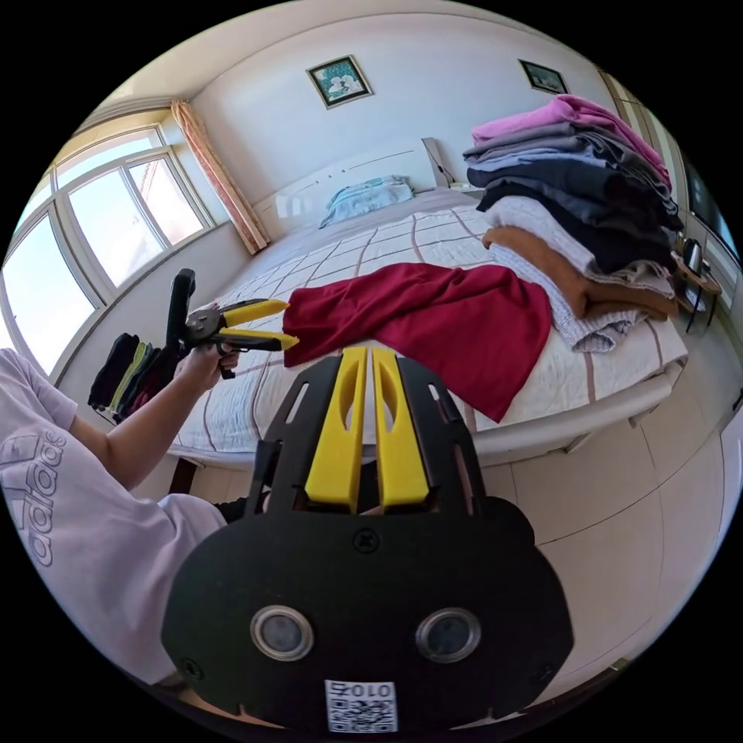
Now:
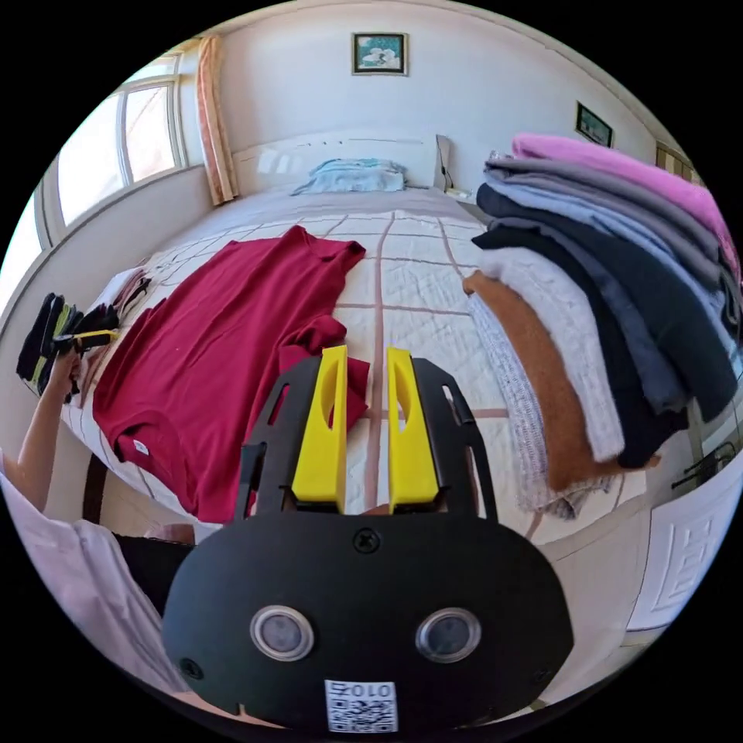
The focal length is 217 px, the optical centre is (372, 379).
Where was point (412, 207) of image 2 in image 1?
[426, 208]
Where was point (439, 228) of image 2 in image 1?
[454, 216]
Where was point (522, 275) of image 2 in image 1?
[509, 212]
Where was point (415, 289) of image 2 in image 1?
[450, 257]
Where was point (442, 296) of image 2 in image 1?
[471, 255]
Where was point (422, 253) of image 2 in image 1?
[447, 235]
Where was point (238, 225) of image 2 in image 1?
[286, 260]
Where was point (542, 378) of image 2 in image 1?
[541, 258]
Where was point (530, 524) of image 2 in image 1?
[586, 367]
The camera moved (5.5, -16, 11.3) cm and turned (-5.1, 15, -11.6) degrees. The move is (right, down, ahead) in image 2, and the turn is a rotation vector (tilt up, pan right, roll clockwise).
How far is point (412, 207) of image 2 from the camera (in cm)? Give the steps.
Match in image 1: (426, 208)
Lens distortion: too large to triangulate
Estimated depth ≈ 86.1 cm
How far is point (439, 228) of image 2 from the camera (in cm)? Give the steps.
Match in image 1: (454, 216)
Lens distortion: too large to triangulate
Estimated depth ≈ 66.5 cm
